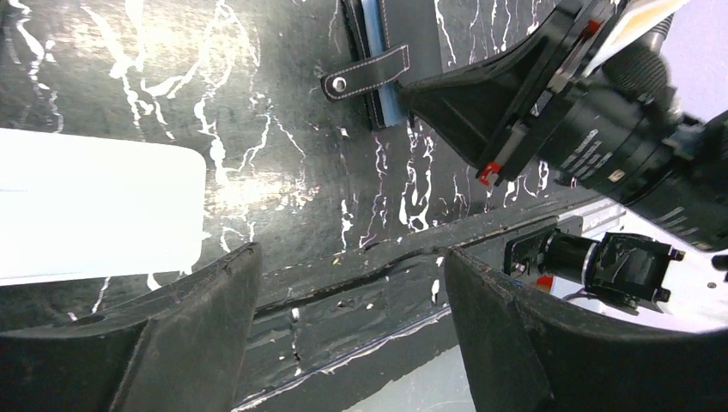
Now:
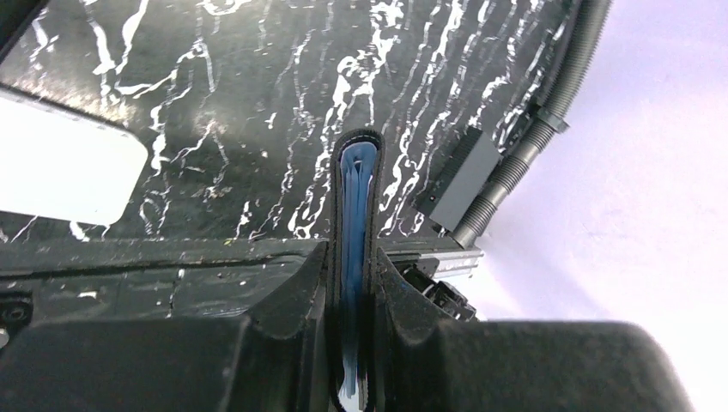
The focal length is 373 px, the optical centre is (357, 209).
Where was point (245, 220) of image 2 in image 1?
[347, 224]
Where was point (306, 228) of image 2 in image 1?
[421, 216]
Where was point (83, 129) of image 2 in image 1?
[117, 147]
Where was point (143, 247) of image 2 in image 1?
[243, 293]
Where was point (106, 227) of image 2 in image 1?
[187, 272]
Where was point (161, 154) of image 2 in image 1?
[224, 163]
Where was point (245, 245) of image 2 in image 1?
[358, 259]
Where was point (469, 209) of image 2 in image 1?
hidden
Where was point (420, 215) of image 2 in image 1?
[543, 166]
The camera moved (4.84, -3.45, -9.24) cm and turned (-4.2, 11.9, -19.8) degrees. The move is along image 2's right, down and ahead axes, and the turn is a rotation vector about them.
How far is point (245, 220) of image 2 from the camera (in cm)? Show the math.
Match in image 1: (347, 224)
Lens distortion: small
Corrected for the turn = (347, 224) rotated by (4.2, -11.9, 19.8) degrees = (270, 179)
Shift in y = 179 − 220 = -41 px
Pixels from centre = 179 − 209 = -30 px
Depth = (focal length × move down − pixels from centre × move ahead) ÷ shift = (373 × (-3.45) − (-30) × (-9.24)) ÷ (-41) = (-1286.85 − 277.2) ÷ (-41) = -1564.05 ÷ (-41) = 38.1 cm
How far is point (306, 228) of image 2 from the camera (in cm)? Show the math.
Match in image 1: (421, 216)
Lens distortion: small
Corrected for the turn = (421, 216) rotated by (4.2, -11.9, 19.8) degrees = (343, 197)
Shift in x = 343 − 306 = 37 px
Pixels from centre = 343 − 357 = -14 px
Depth = (focal length × move right − pixels from centre × move ahead) ÷ shift = (373 × 4.84 − (-14) × (-9.24)) ÷ 37 = (1805.32 − 129.36) ÷ 37 = 1675.96 ÷ 37 = 45.3 cm
